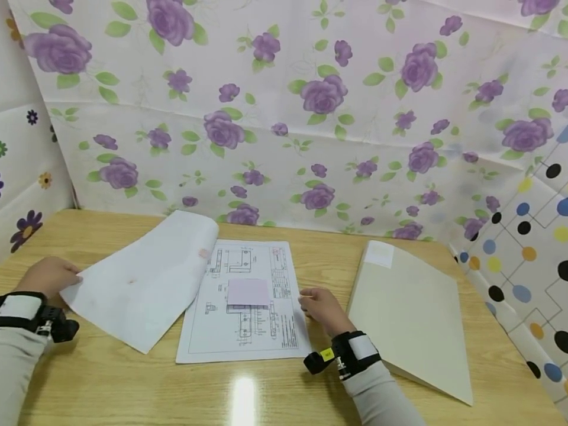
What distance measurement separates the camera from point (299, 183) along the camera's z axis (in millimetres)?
687

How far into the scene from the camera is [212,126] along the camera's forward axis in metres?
0.592

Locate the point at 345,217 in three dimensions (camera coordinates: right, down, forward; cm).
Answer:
(16.2, 1.4, 75.0)

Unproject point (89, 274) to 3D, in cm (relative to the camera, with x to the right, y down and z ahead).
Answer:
(-34.8, 12.3, 54.0)

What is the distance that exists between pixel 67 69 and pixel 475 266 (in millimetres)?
956

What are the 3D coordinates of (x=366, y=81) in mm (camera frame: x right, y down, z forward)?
(157, -276, 542)

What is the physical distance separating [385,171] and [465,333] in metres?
0.416

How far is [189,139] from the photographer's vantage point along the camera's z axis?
0.610 m

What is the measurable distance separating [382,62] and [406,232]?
0.491 m

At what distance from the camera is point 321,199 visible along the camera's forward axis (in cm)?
72.0

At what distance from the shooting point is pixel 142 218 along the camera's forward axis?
706 millimetres

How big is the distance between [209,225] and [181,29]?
406 millimetres

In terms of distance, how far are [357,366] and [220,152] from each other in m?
0.507

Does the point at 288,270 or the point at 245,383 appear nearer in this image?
the point at 245,383

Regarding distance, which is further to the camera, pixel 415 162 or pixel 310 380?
pixel 415 162

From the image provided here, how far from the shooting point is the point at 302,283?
617 millimetres

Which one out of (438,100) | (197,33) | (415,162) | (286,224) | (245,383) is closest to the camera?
(245,383)

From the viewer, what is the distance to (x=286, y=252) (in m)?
0.687

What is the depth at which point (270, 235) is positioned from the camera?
743 mm

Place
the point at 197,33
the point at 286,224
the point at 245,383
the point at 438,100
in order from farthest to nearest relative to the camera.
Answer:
the point at 286,224
the point at 438,100
the point at 197,33
the point at 245,383

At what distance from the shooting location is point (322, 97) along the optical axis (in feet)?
1.819

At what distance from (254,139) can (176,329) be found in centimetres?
42.2

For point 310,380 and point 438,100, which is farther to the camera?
point 438,100
